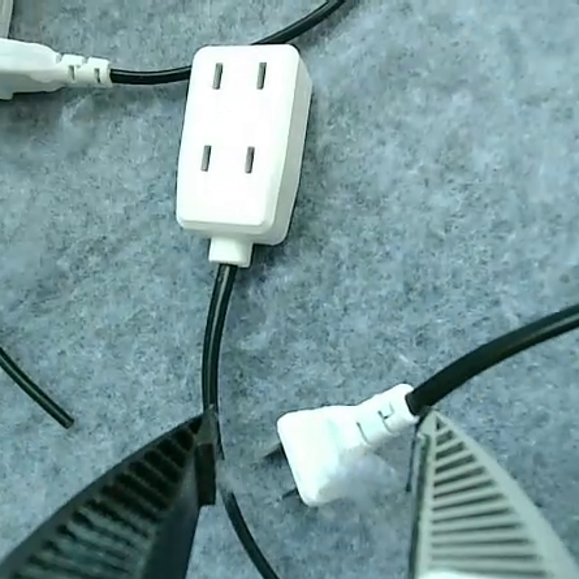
please estimate depth for the white outlet block near (241, 137)
Measure in cm.
16.7
Tell me if the white outlet block near (241, 137) is wider than 4.6 cm. Answer yes or no.
No
Before I go further, how long is the white outlet block near (241, 137) in cm?
6.2
